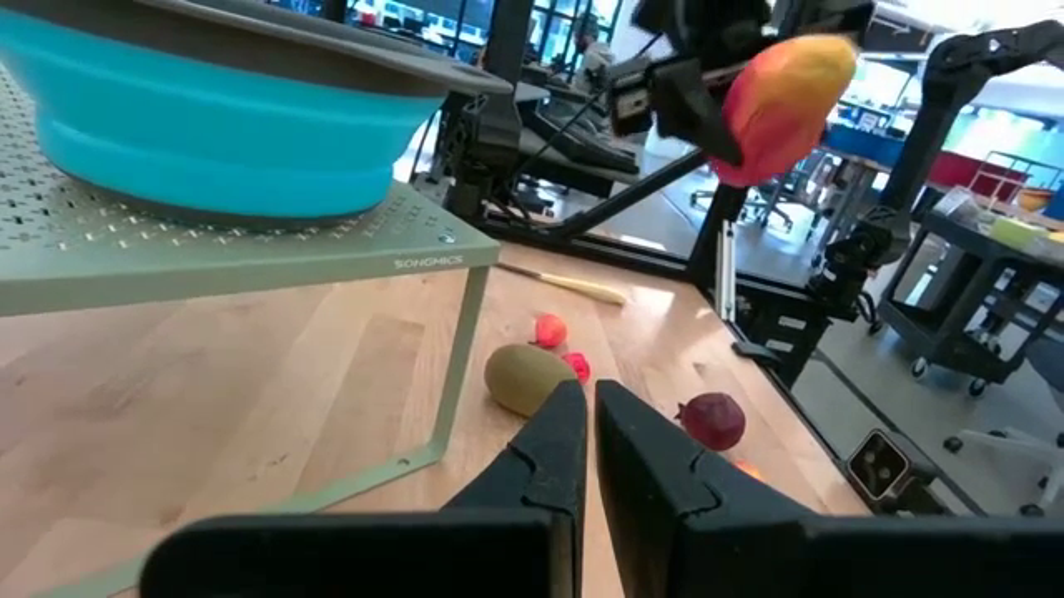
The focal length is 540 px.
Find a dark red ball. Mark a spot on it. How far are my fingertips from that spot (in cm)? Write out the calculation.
Where the fingertips would meet: at (585, 398), depth ~ 11.0 cm
Dark red ball: at (710, 416), depth ~ 42.0 cm
Forward = object depth - fingertip depth = 42.0 - 11.0 = 31.0 cm
Right of the fingertips ~ 12.7 cm
Down from the fingertips ~ 6.8 cm
Straight-line distance = sqrt(forward**2 + right**2 + down**2) = sqrt(31.0**2 + 12.7**2 + 6.8**2) = 34.2 cm
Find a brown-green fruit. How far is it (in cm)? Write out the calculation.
Pixel: (526, 371)
Edges: (494, 399), (550, 352)
Size in the image = sqrt((550 - 494)**2 + (399 - 352)**2) = 73 px
True size ~ 5.5 cm
Distance from the camera = focal length * true size / size in the image = 540 * 5.5 / 73 = 40.7 cm
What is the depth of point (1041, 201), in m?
3.22
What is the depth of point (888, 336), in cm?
385.2
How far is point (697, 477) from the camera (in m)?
0.07
